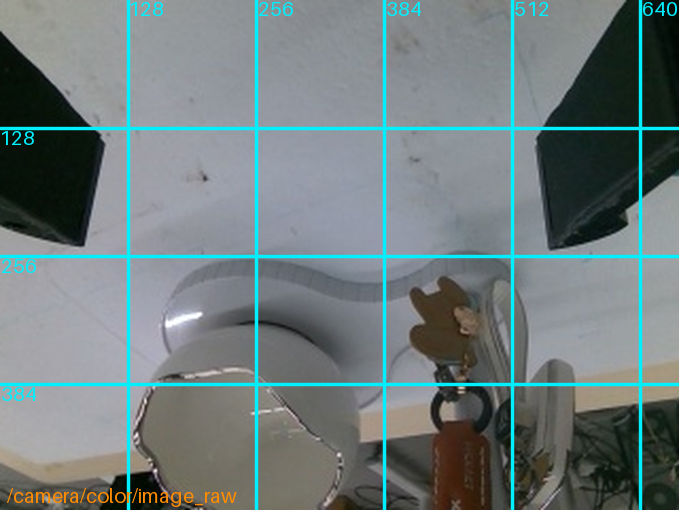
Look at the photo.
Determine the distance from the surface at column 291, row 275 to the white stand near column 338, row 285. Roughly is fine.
0.03 metres
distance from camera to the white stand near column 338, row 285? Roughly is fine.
0.29 metres
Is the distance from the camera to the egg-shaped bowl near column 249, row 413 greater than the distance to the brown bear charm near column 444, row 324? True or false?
True
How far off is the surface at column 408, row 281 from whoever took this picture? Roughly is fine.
0.28 metres
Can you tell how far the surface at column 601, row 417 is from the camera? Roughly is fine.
1.44 metres
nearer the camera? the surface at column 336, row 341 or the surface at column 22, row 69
The surface at column 22, row 69
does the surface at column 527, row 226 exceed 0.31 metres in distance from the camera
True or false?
False
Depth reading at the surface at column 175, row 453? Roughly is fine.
0.30 metres
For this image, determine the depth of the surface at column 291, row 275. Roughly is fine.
0.29 metres
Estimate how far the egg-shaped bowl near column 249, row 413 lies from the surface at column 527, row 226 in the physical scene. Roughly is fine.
0.23 metres
